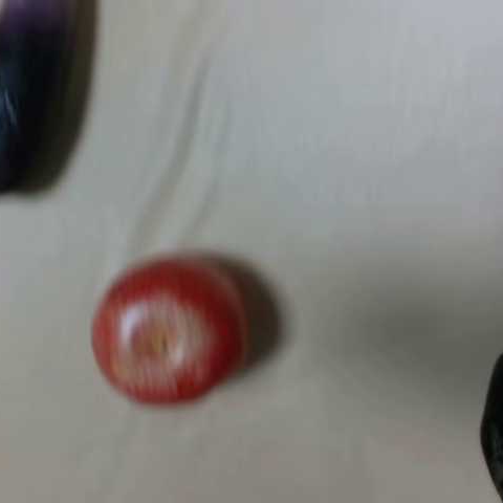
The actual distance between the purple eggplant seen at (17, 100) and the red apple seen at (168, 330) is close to 14 cm.
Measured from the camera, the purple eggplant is 31 cm away.
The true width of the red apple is 7 cm.
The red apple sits 27 cm from the camera.
